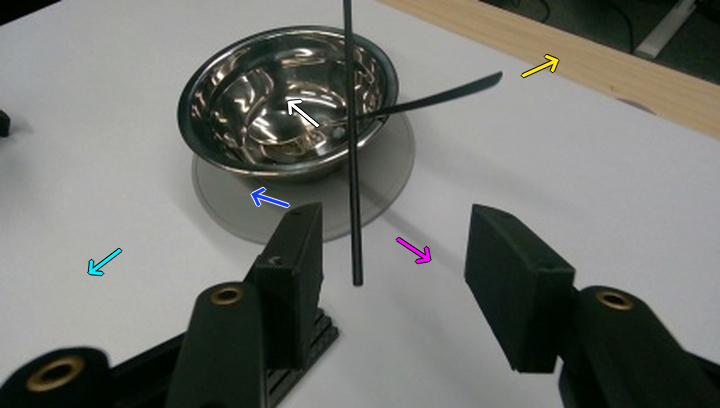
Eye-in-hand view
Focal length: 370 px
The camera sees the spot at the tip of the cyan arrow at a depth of 0.227 m.
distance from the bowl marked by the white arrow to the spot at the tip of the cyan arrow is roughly 0.172 m
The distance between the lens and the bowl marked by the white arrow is 0.279 m.
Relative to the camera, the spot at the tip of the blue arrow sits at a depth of 0.246 m.
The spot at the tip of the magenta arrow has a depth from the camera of 0.219 m.
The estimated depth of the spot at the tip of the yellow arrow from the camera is 0.346 m.
